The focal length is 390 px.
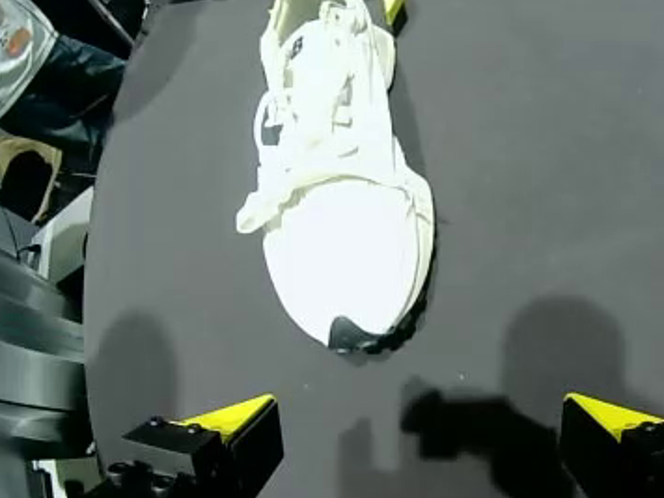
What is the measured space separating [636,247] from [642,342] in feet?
0.202

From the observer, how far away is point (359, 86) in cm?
23.3

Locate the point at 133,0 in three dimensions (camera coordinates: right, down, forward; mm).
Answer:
(-1039, -1169, 1465)

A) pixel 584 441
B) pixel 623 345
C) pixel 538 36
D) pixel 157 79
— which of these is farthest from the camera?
pixel 157 79

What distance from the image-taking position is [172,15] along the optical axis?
1.855 feet

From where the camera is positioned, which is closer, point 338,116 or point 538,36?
point 338,116

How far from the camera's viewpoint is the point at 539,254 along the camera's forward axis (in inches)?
8.53

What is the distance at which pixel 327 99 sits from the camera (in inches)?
9.31

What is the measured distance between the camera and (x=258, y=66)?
0.390 meters

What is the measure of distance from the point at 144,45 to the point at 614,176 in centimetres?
68.8

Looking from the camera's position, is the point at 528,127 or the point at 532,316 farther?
the point at 528,127

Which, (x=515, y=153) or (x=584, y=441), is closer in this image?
(x=584, y=441)

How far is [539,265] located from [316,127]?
0.161 meters

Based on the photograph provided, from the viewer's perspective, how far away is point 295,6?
27.8 centimetres

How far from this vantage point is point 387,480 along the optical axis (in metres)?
0.206

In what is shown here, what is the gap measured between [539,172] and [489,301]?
0.096 meters

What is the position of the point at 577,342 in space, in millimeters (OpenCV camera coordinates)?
(139, 54, 190)

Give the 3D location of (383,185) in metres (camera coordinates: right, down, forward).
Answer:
(0.027, -0.034, 0.211)

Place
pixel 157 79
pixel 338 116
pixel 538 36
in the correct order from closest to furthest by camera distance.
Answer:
pixel 338 116 < pixel 538 36 < pixel 157 79

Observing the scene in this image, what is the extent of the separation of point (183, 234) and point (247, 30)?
0.272 meters

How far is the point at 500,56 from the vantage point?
0.924ft

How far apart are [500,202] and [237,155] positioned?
22.9 cm

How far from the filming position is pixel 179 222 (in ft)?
1.132
